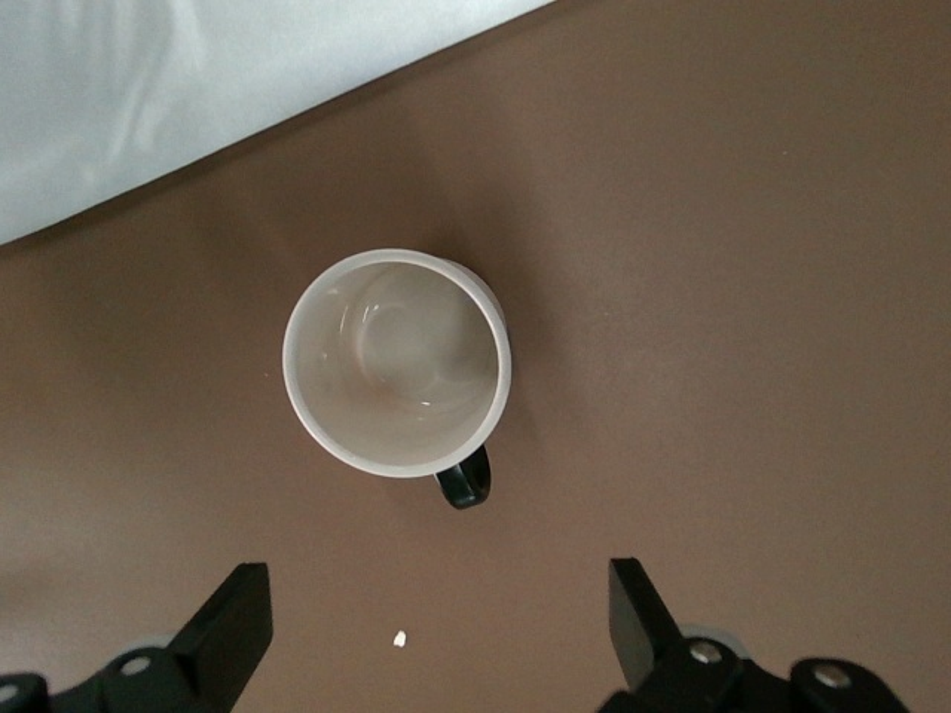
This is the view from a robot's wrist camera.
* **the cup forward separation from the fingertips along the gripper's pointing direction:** 16.2 cm
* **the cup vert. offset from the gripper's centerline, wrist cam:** up by 4.3 cm
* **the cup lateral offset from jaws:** left by 3.3 cm
